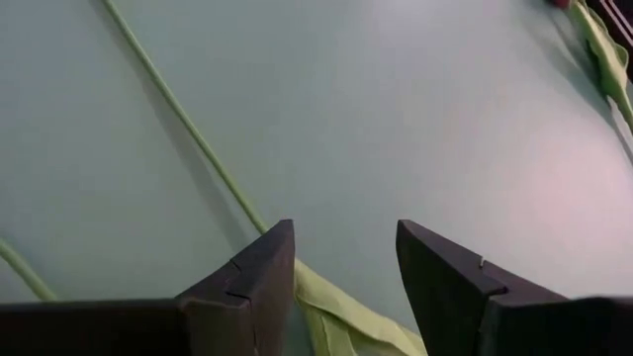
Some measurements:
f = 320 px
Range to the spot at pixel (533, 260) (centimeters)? approx. 19.4 cm
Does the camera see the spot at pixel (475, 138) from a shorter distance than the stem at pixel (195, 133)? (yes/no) no
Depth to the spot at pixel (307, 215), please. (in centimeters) approx. 15.8 cm
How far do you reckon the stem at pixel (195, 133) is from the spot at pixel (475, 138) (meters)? approx. 0.171 m
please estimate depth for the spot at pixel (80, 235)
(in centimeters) approx. 12.6 cm
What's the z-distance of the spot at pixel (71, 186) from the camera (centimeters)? approx. 13.0 cm
